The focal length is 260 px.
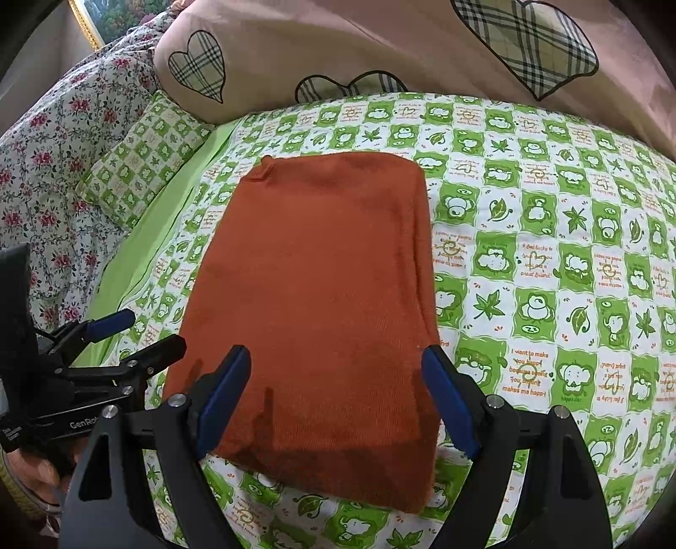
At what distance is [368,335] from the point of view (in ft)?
0.52

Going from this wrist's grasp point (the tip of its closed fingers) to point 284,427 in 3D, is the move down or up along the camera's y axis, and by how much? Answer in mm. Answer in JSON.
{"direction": "down", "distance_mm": 58}

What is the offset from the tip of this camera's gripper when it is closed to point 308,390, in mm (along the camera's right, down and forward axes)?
(-18, 33, 23)

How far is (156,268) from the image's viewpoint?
1.147ft

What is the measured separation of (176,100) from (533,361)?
0.83 meters

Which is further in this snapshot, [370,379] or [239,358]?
[370,379]

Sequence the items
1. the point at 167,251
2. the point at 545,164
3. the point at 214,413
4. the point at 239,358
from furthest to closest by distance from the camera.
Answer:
the point at 167,251 > the point at 545,164 > the point at 239,358 > the point at 214,413

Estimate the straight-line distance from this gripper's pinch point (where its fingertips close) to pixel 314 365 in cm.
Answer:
3.8

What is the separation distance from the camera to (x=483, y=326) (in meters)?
0.17

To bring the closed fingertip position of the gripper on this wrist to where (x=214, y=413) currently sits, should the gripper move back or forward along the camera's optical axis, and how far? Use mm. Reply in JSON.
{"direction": "back", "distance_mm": 58}

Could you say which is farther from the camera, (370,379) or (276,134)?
(276,134)

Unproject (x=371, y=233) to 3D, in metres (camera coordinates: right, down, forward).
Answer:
(0.028, -0.035, 0.199)

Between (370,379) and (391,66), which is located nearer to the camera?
(370,379)

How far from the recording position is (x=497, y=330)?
164 millimetres

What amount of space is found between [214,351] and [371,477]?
5.87 inches

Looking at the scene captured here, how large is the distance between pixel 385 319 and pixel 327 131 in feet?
0.94

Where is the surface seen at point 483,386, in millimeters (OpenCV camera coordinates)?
(103, 75, 149)

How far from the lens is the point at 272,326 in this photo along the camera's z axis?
0.604ft

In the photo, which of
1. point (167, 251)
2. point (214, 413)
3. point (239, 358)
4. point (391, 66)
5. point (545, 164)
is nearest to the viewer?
point (214, 413)

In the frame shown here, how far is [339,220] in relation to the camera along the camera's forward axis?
0.22 m

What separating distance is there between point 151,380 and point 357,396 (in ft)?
0.86

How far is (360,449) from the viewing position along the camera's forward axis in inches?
5.02

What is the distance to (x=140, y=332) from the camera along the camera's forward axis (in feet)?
0.95

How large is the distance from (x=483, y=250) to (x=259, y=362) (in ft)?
0.66

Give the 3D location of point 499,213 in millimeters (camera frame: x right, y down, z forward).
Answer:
(149, -60, 197)

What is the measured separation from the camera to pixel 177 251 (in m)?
0.34

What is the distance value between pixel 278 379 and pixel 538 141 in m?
0.36
